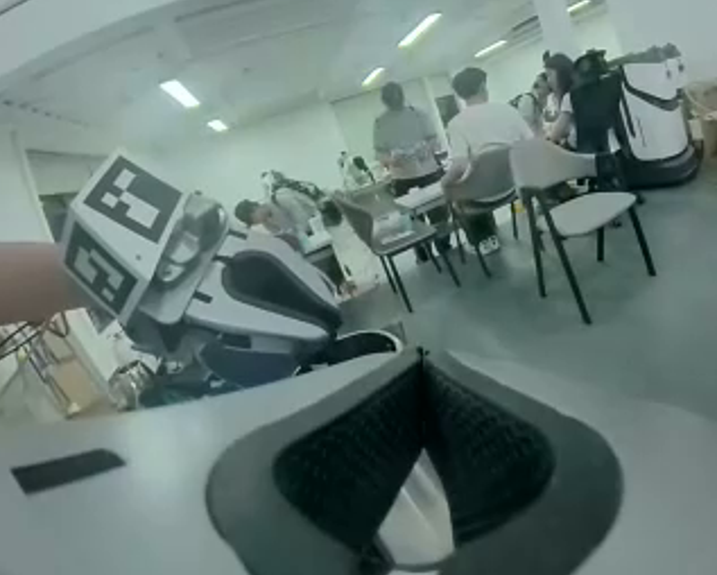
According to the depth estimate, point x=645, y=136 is 1.89 meters from the camera.
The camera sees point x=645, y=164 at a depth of 2.01 meters.
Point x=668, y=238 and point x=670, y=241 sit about 0.04 meters from each other.
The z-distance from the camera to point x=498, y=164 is 1.72 meters.
